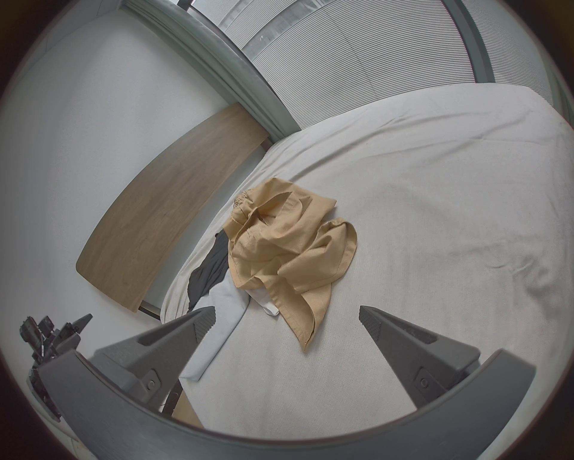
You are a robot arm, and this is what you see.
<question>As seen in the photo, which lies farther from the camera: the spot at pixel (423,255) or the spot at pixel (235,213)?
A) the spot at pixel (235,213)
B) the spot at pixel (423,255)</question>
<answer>A</answer>
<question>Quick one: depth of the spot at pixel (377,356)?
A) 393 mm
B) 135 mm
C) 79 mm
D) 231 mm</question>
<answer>B</answer>
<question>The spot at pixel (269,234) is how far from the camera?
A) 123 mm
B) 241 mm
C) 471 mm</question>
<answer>B</answer>
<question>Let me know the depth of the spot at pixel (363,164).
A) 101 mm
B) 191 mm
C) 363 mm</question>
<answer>C</answer>
